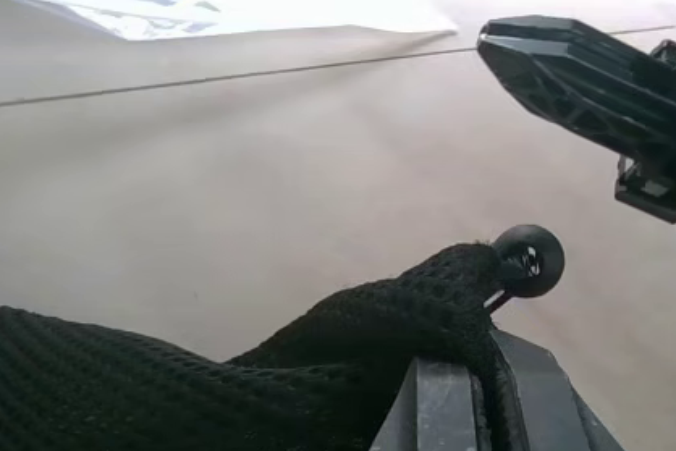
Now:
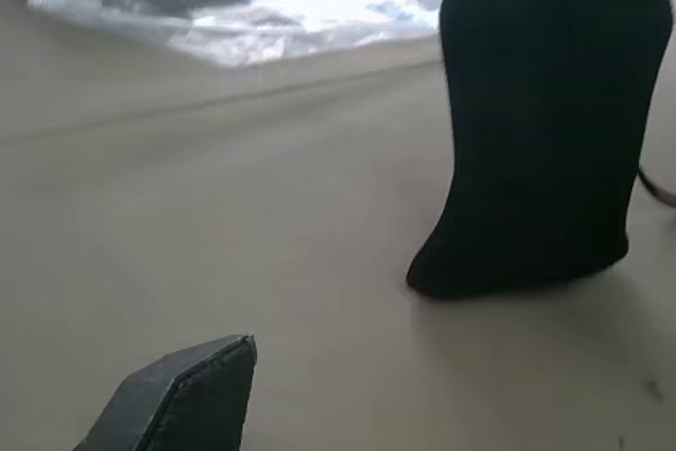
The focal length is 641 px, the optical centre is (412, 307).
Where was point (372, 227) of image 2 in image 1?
[280, 290]
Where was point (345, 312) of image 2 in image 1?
hidden
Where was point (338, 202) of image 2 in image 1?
[247, 256]
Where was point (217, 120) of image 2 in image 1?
[116, 128]
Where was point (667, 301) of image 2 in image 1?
hidden
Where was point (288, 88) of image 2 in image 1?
[199, 87]
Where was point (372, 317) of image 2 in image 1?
hidden
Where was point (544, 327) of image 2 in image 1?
hidden
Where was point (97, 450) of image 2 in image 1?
on the gripper
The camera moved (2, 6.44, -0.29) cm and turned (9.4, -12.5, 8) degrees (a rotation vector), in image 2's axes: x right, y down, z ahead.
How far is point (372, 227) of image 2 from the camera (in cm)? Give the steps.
Match in image 1: (280, 290)
Lens distortion: small
Without the rotation = (280, 290) rotated by (-9.4, 12.5, -8) degrees = (427, 404)
Shift in y = 404 − 227 = 177 px
Pixels from centre = 404 − 307 = 97 px
Depth = (focal length × move down − pixels from centre × move ahead) / shift = (641 × 6.44 − 97 × (-0.29)) / 177 = (4128.04 − (-28.13)) / 177 = 4156.17 / 177 = 23.5 cm
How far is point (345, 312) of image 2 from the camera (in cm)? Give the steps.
Match in image 1: hidden, so can't triangulate
Estimated depth ≈ 20.0 cm
